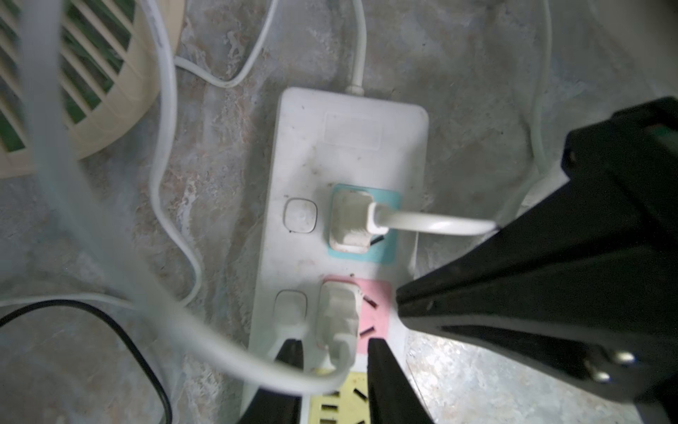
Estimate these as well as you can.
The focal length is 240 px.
please estimate depth for the blue socket near (x=390, y=247)
Report lengths in centimeters. Answer: 11.5 cm
Need depth of the surface at (x=403, y=308) from the camera. Report lengths in centimeters. Answer: 10.3 cm
Does the gap between the lens and the pink socket near (x=377, y=315) exceed 20 cm? Answer: no
Depth of the surface at (x=155, y=362) from the viewer? Report lengths in centimeters. Answer: 13.7 cm
